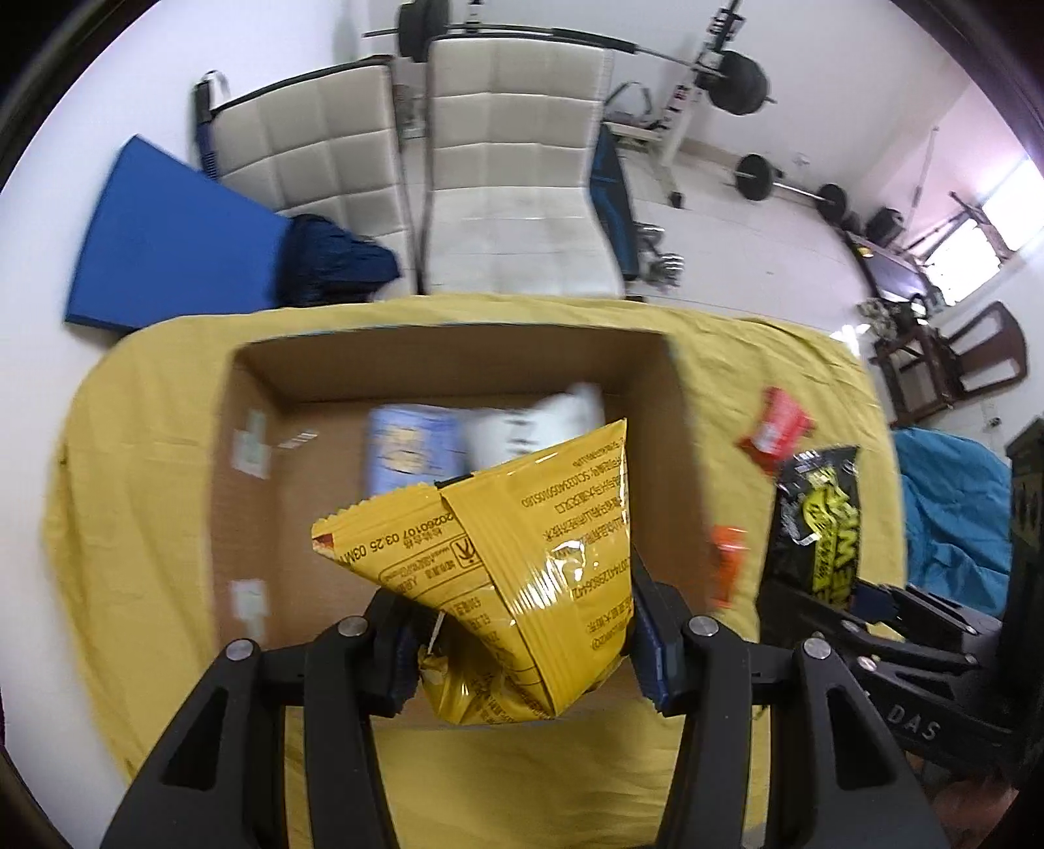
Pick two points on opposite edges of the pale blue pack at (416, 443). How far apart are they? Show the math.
Real span ≈ 7.9 cm
Opposite edges: (367, 454), (463, 434)
Span in the image = sqrt((463 - 367)^2 + (454 - 434)^2) = 98 px
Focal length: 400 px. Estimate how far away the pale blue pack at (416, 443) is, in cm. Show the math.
Distance from the camera = focal length * real span / span in the image = 400 * 7.9 / 98 = 32.2 cm
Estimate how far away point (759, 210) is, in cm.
165.5
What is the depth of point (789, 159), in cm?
157.2
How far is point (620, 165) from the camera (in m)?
1.288
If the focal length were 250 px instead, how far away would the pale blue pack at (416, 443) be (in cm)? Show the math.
Distance from the camera = focal length * real span / span in the image = 250 * 7.9 / 98 = 20.2 cm
